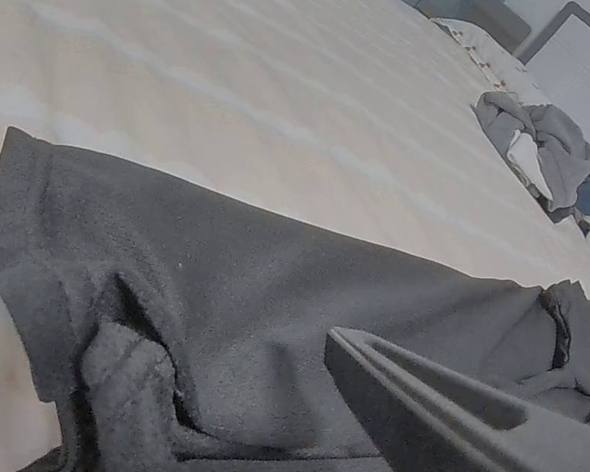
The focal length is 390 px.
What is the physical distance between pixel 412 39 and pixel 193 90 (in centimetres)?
71.9

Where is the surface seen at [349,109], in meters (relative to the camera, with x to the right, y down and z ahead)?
(0.047, -0.097, 0.314)

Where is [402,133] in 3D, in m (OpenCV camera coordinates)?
(0.101, -0.089, 0.365)

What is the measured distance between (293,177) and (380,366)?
13.2 centimetres

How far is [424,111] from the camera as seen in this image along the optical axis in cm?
46.3

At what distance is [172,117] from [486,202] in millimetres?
358

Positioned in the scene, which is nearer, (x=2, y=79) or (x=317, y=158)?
(x=2, y=79)

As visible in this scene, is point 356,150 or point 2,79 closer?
point 2,79

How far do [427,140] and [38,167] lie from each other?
1.223ft

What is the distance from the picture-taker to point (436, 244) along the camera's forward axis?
0.931 feet

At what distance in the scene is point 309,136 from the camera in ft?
0.814

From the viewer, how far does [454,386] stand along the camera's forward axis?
0.270 ft

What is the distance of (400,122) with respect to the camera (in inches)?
14.88

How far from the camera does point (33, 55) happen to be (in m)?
0.132

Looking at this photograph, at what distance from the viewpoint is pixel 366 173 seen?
270 mm

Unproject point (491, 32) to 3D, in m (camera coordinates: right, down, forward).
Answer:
(0.919, -0.815, 1.612)

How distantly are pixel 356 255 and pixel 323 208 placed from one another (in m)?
0.034

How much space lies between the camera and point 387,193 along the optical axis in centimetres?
27.5

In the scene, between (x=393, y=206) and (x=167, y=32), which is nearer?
(x=167, y=32)

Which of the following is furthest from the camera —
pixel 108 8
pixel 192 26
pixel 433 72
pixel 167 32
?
pixel 433 72

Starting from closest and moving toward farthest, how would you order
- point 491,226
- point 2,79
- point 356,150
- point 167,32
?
point 2,79 < point 167,32 < point 356,150 < point 491,226

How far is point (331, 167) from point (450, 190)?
0.166m

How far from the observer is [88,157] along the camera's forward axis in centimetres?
12.4
